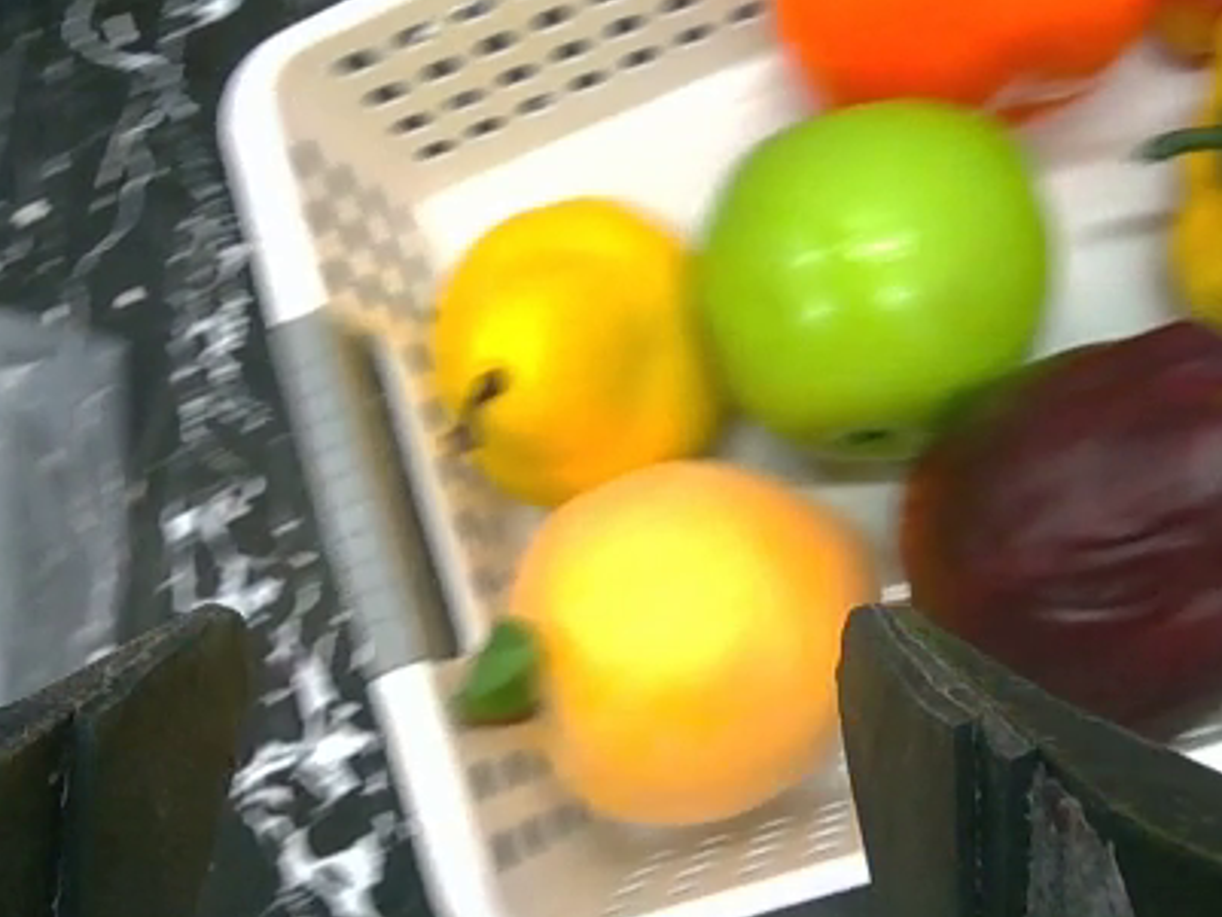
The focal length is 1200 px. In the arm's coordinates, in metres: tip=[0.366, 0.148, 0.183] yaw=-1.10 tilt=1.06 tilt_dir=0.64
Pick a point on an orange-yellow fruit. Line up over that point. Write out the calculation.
Orange-yellow fruit: at (684, 638)
Going straight down, the gripper lands at: (681, 644)
Offset right in the image ≈ 0.000 m
Offset up in the image ≈ 0.001 m
Image right, in the arm's axes = (cos(yaw), sin(yaw)) = (cos(-1.10), sin(-1.10)) = (0.454, -0.891)
Image up, in the arm's axes = (-sin(yaw), cos(yaw)) = (0.891, 0.454)
Move = offset right × image right + offset up × image up = 0.000 × (0.454, -0.891) + 0.001 × (0.891, 0.454) = (0.001, 0.000) m
Target = tip + move = (0.366, 0.148) + (0.001, 0.000) = (0.367, 0.148) m
Distance to move = √(0.001² + 0.000²) = 0.001 m
Already lined up (within 0.02 m)? 0.001 < 0.02, so yes
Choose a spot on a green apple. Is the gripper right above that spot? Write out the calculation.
Green apple: at (873, 275)
Going straight down, the gripper lands at: (681, 644)
Offset right in the image ≈ 0.038 m
Offset up in the image ≈ 0.073 m
Image right, in the arm's axes = (cos(yaw), sin(yaw)) = (cos(-1.10), sin(-1.10)) = (0.454, -0.891)
Image up, in the arm's axes = (-sin(yaw), cos(yaw)) = (0.891, 0.454)
Move = offset right × image right + offset up × image up = 0.038 × (0.454, -0.891) + 0.073 × (0.891, 0.454) = (0.082, -0.001) m
Target = tip + move = (0.366, 0.148) + (0.082, -0.001) = (0.448, 0.147) m
Distance to move = √(0.082² + (-0.001)²) = 0.082 m
Lined up (within 0.02 m)? 0.082 ≥ 0.02, so no
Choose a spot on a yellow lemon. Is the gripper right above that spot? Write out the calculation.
Yellow lemon: at (571, 345)
Going straight down, the gripper lands at: (681, 644)
Offset right in the image ≈ -0.022 m
Offset up in the image ≈ 0.061 m
Image right, in the arm's axes = (cos(yaw), sin(yaw)) = (cos(-1.10), sin(-1.10)) = (0.454, -0.891)
Image up, in the arm's axes = (-sin(yaw), cos(yaw)) = (0.891, 0.454)
Move = offset right × image right + offset up × image up = -0.022 × (0.454, -0.891) + 0.061 × (0.891, 0.454) = (0.044, 0.047) m
Target = tip + move = (0.366, 0.148) + (0.044, 0.047) = (0.410, 0.195) m
Distance to move = √(0.044² + 0.047²) = 0.064 m
Lined up (within 0.02 m)? 0.064 ≥ 0.02, so no
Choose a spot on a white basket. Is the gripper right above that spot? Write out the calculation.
White basket: at (364, 513)
Going straight down, the gripper lands at: (681, 644)
Offset right in the image ≈ -0.066 m
Offset up in the image ≈ 0.027 m
Image right, in the arm's axes = (cos(yaw), sin(yaw)) = (cos(-1.10), sin(-1.10)) = (0.454, -0.891)
Image up, in the arm's axes = (-sin(yaw), cos(yaw)) = (0.891, 0.454)
Move = offset right × image right + offset up × image up = -0.066 × (0.454, -0.891) + 0.027 × (0.891, 0.454) = (-0.006, 0.071) m
Target = tip + move = (0.366, 0.148) + (-0.006, 0.071) = (0.360, 0.219) m
Distance to move = √((-0.006)² + 0.071²) = 0.071 m
Lined up (within 0.02 m)? 0.071 ≥ 0.02, so no
